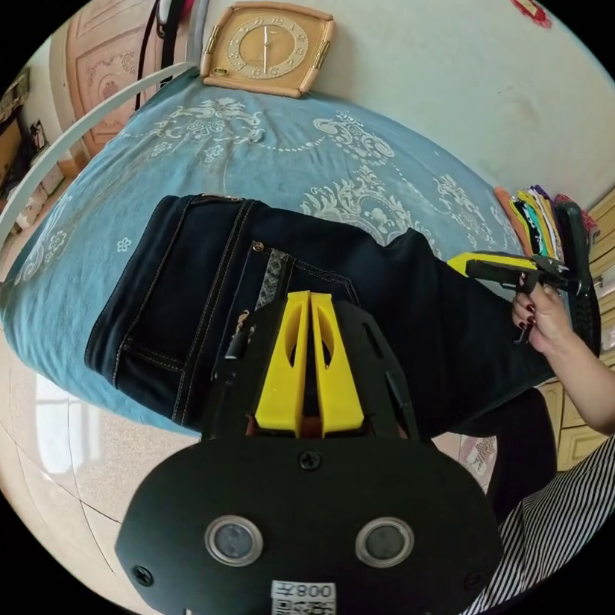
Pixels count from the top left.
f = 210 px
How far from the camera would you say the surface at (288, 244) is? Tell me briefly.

23 centimetres from the camera.

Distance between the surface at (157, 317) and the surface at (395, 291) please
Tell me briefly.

Estimated: 26 centimetres.

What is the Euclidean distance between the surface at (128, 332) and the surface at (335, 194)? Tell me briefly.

They're about 35 centimetres apart.

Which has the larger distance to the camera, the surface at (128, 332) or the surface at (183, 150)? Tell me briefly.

The surface at (183, 150) lies farther out.

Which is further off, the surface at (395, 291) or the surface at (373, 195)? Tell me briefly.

The surface at (373, 195) is further.

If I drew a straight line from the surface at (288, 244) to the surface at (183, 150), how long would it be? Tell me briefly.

approx 31 centimetres

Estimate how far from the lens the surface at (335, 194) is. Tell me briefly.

Maybe 33 centimetres.

